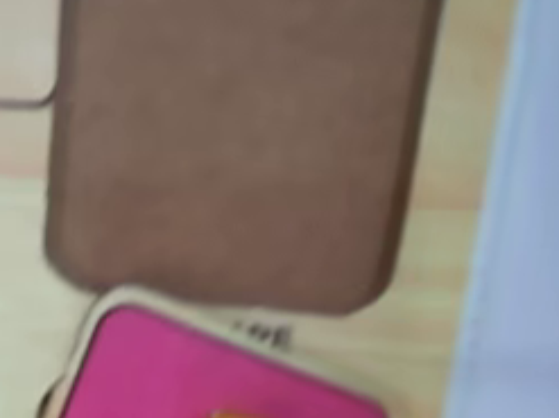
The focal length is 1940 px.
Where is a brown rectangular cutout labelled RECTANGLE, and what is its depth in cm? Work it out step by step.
Position in the image: (245, 73)
Endpoints: (57, 92), (417, 129)
Span in pixels = sqrt((417 - 57)**2 + (129 - 92)**2) = 362 px
Physical span ~ 6.8 cm
Depth = focal length * physical span / span in pixels = 1940 * 6.8 / 362 = 36.4 cm
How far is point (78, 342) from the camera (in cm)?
37.1
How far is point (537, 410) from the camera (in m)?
0.394
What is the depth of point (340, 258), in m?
0.374
